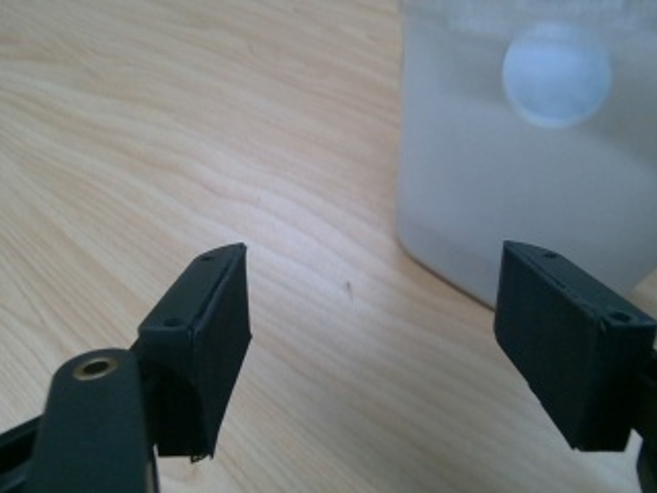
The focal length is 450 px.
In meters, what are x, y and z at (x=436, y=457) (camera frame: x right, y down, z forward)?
(0.042, 0.082, 0.171)

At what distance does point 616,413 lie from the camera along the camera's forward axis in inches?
2.79

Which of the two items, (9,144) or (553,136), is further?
(9,144)

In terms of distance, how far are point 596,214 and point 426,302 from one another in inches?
3.32

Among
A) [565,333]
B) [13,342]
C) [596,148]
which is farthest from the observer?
[13,342]

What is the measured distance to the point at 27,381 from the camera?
0.195 m

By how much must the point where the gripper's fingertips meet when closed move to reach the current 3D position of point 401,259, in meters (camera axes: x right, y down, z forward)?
(0.026, -0.002, 0.112)

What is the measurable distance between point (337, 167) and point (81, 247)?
147 mm

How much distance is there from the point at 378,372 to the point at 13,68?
35.2cm

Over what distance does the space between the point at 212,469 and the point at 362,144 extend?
7.54 inches

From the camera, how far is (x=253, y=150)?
0.274m

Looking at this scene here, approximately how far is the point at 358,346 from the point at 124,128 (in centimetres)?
21.2

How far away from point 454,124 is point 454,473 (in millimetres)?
131

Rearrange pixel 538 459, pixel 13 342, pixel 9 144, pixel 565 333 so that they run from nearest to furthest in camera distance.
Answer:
pixel 565 333, pixel 538 459, pixel 13 342, pixel 9 144

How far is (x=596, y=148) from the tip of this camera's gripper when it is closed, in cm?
8.6

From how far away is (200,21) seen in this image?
36.7cm

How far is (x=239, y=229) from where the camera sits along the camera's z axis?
0.239 metres

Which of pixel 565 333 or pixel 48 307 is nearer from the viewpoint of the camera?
pixel 565 333

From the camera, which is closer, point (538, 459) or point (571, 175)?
point (571, 175)

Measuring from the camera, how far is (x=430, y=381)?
188mm

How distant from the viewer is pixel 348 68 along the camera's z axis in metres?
0.320

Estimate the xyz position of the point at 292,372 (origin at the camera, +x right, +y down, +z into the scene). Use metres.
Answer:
(-0.015, 0.055, 0.192)

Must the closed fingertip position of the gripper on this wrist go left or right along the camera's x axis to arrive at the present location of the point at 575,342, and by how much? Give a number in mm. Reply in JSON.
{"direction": "right", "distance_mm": 31}

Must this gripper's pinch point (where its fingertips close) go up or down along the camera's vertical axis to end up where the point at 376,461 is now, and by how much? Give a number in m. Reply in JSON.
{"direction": "down", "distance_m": 0.074}

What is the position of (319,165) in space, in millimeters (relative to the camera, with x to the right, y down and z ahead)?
(-5, -48, 265)

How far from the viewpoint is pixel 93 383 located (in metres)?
0.063

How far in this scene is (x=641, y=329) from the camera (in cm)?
6.7
